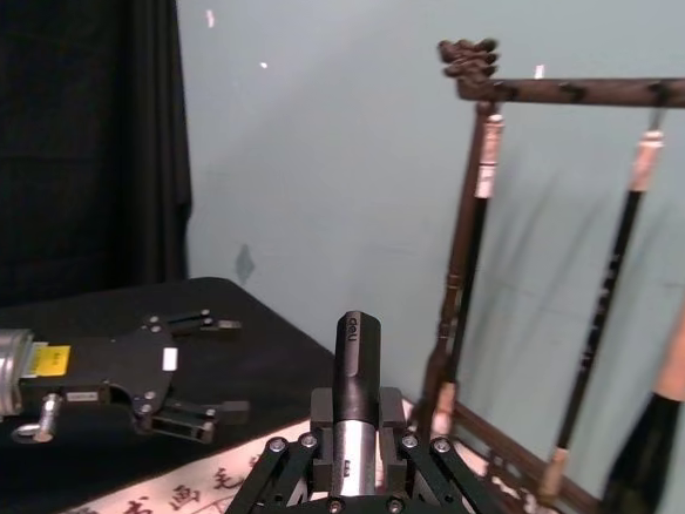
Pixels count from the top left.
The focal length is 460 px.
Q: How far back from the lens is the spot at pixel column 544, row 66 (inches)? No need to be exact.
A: The camera is 15 inches from the spot at pixel column 544, row 66.
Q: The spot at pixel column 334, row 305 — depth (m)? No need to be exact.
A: Around 0.63 metres.
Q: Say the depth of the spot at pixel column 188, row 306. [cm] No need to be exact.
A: I'd estimate 71 centimetres.
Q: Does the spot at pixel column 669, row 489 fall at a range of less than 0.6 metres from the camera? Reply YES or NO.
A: YES
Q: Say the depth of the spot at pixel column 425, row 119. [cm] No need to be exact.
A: Close to 48 centimetres.
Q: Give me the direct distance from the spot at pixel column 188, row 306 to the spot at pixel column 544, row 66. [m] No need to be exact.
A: Looks like 0.57 metres.
